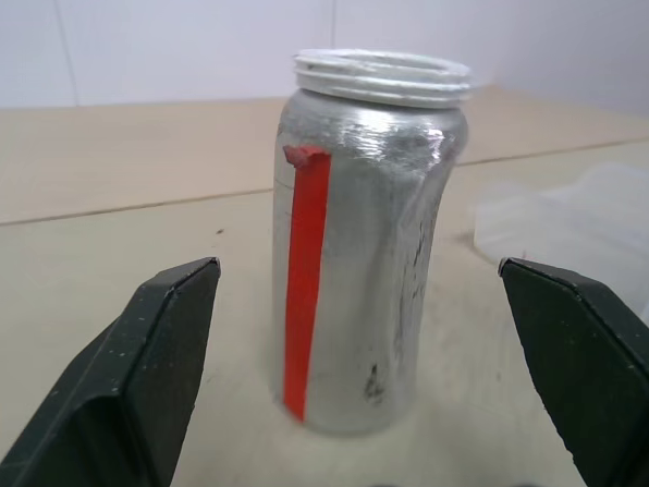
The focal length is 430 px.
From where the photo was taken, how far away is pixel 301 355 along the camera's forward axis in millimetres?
135

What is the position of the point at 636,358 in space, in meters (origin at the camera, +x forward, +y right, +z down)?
(0.063, 0.045, 0.017)

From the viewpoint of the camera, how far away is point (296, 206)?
11.6cm

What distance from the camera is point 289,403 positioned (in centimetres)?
14.7

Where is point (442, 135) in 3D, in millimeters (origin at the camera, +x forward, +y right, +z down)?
(109, 30, -27)

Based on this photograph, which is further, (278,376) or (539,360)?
(278,376)

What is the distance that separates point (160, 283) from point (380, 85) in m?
0.064

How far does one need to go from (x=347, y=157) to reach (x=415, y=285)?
2.00 inches

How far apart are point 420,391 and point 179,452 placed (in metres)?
0.104

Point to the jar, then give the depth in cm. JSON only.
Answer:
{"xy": [367, 241], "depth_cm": 11.2}

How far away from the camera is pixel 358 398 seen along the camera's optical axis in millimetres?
137

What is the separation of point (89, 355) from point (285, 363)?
85 millimetres

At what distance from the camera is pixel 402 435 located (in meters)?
0.141

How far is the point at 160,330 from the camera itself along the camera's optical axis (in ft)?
0.219

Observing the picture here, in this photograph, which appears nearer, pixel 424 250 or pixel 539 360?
pixel 539 360

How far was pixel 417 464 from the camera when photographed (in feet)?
0.433

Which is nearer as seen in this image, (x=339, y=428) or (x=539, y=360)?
(x=539, y=360)

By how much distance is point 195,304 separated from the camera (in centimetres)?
8.4
